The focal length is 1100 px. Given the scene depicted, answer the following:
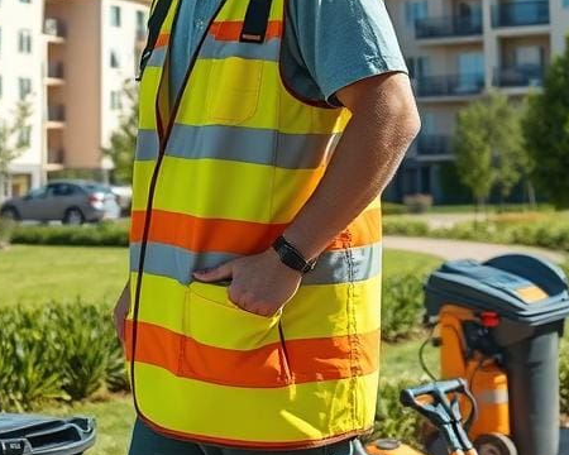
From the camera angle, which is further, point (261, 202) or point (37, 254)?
point (37, 254)

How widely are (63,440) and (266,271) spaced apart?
4.20 ft

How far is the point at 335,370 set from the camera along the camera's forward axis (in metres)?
2.44

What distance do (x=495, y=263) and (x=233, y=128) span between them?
4.30 meters

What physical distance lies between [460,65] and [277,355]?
63161 mm

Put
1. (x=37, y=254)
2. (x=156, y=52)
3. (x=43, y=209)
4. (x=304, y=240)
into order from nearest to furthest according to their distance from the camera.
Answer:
(x=304, y=240), (x=156, y=52), (x=37, y=254), (x=43, y=209)

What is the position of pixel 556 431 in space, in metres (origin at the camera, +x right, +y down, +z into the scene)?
(1.51, 1.13, 6.48)

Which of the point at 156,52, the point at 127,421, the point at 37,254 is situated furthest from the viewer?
the point at 37,254

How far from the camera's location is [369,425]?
2.60m

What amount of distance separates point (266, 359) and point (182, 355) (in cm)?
21

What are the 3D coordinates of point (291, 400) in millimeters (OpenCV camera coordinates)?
(12, 364, 2389)

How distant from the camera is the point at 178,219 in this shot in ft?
8.23

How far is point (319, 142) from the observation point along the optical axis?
248 cm

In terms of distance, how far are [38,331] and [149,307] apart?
18.4ft

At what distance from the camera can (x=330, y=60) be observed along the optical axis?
7.69ft

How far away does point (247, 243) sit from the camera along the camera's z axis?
2.43 m

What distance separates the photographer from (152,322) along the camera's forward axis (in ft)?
8.46

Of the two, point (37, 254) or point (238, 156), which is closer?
point (238, 156)

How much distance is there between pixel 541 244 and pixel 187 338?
2525 centimetres

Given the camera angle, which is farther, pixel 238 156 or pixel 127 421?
pixel 127 421

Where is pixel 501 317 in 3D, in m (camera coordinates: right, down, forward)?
(1.12, 0.46, 5.96)

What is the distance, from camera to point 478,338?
6.02m

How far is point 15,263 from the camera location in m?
21.3
